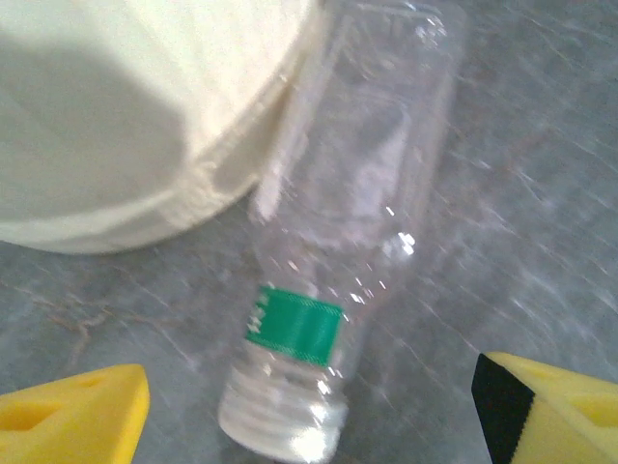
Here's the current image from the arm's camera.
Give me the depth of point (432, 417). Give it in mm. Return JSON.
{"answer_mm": 147}
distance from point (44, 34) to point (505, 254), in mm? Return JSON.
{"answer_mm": 171}
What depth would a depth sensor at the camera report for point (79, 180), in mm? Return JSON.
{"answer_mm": 111}
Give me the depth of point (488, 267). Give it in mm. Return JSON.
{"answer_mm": 162}
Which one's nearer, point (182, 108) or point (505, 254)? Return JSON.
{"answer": "point (182, 108)"}
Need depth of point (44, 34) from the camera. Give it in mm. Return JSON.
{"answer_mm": 69}
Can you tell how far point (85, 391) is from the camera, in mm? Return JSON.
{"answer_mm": 75}
